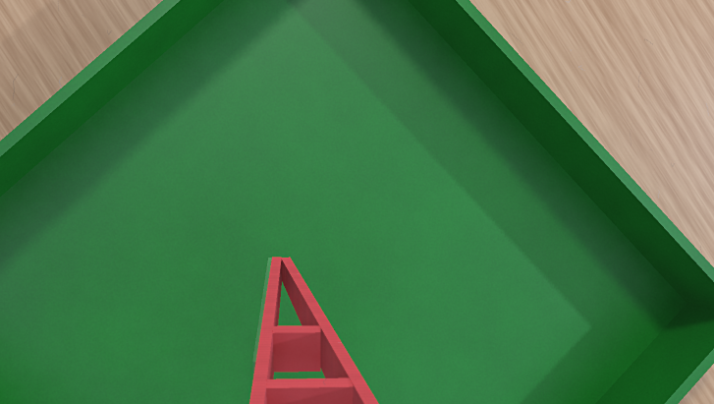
How far off is the tray at 335,175 from pixel 506,94, in mm? Number only.
68
How far does the camera sit from the tray at 335,175, in mm? Number only.
218
depth of pixel 506,94
I need it in mm. Number only.
220
Report the point-to-point distance between pixel 175,77 and pixel 112,26. I need it in mm. Number only.
29
I want to know how far pixel 476,163 is from the camera. I need it in mm. Number only.
226
Tell me the distance from the camera to pixel 144,335. I need it in mm. Number only.
207
how far between pixel 155,381 and pixel 476,163
I need it in mm. Number only.
137
